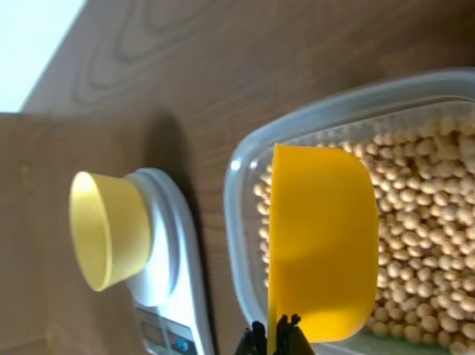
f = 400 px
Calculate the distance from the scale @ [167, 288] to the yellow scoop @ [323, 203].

It comes to 30.8 cm.

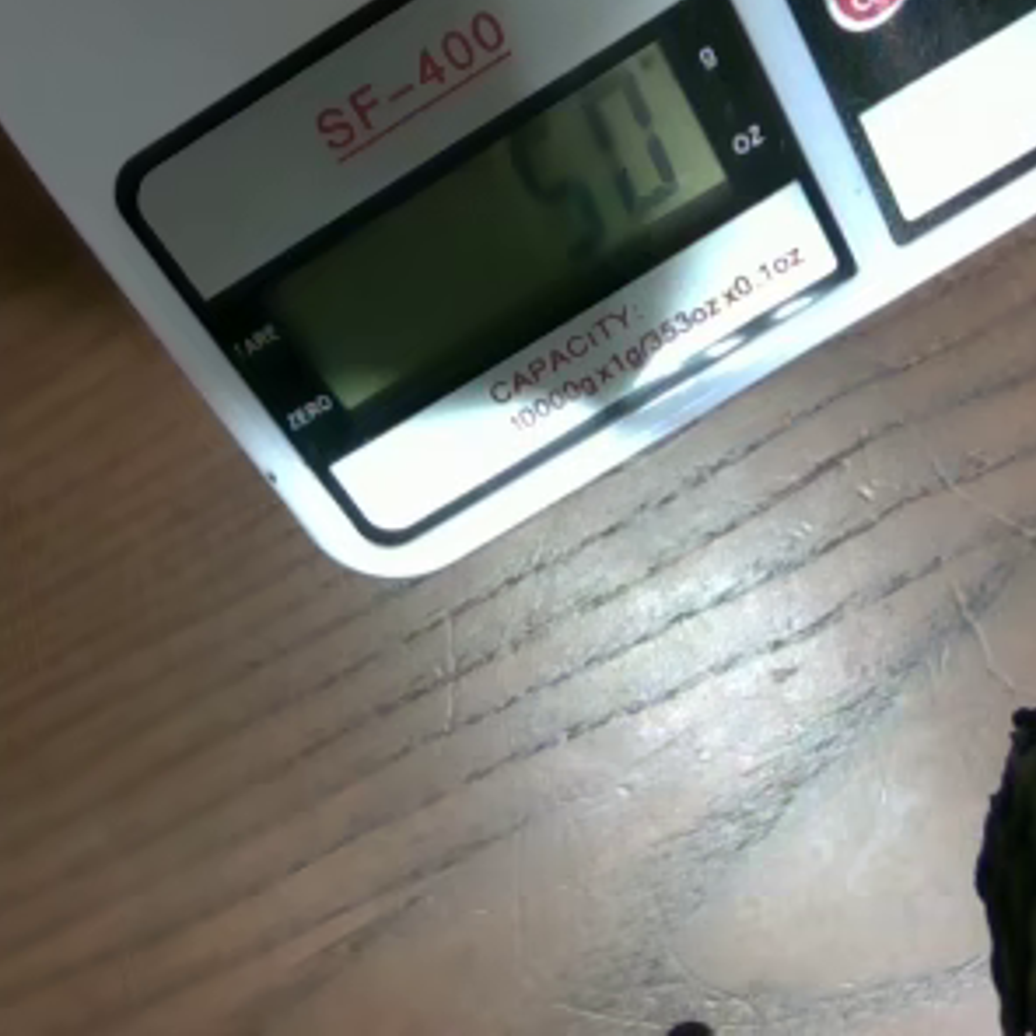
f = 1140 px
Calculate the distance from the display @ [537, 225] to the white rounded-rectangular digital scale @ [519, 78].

It comes to 1.7 cm.

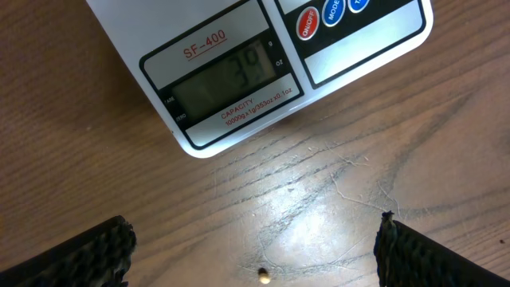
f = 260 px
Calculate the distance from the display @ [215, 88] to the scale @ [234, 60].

It comes to 1.7 cm.

